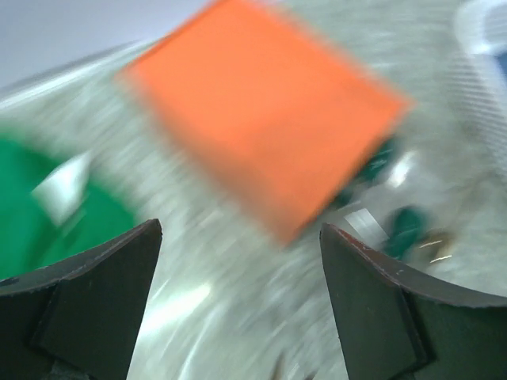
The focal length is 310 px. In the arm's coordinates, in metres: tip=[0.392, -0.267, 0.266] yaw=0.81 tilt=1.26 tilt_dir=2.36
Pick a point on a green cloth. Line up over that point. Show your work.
Green cloth: at (34, 243)
Going straight down, the gripper lands at: (239, 281)
Gap right in the picture ≈ -0.227 m
Gap up in the picture ≈ 0.031 m
Picture right, in the arm's axes = (cos(yaw), sin(yaw)) = (cos(0.81), sin(0.81)) = (0.689, 0.724)
Picture up, in the arm's axes = (-sin(yaw), cos(yaw)) = (-0.724, 0.689)
Move = gap right * picture right + gap up * picture up = -0.227 * (0.689, 0.724) + 0.031 * (-0.724, 0.689) = (-0.179, -0.143) m
Goal = tip + move = (0.392, -0.267) + (-0.179, -0.143) = (0.213, -0.410) m
Length of the move = sqrt((-0.179)^2 + (-0.143)^2) = 0.229 m
Lined up before moving (within 0.02 m)? 0.229 >= 0.02, so no
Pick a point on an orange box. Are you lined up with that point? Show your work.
Orange box: at (273, 110)
Going straight down, the gripper lands at: (239, 281)
Gap right in the picture ≈ 0.029 m
Gap up in the picture ≈ 0.142 m
Picture right, in the arm's axes = (cos(yaw), sin(yaw)) = (cos(0.81), sin(0.81)) = (0.689, 0.724)
Picture up, in the arm's axes = (-sin(yaw), cos(yaw)) = (-0.724, 0.689)
Move = gap right * picture right + gap up * picture up = 0.029 * (0.689, 0.724) + 0.142 * (-0.724, 0.689) = (-0.083, 0.119) m
Goal = tip + move = (0.392, -0.267) + (-0.083, 0.119) = (0.309, -0.148) m
Length of the move = sqrt((-0.083)^2 + 0.119^2) = 0.145 m
Lined up (within 0.02 m)? 0.145 >= 0.02, so no
